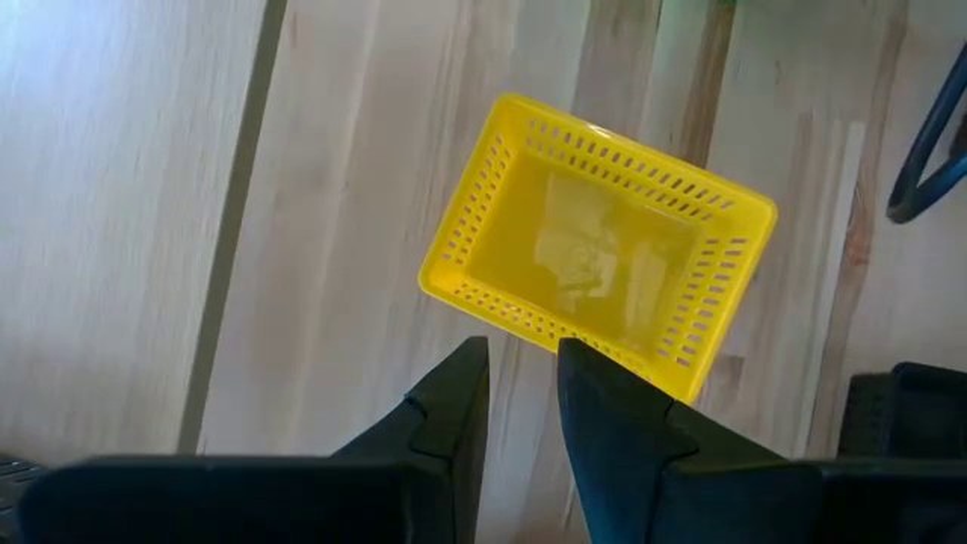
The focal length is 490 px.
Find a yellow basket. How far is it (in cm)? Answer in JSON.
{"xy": [597, 250], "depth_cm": 30.3}
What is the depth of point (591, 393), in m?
0.080
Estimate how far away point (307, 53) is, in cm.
32.1
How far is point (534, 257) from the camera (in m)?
0.306
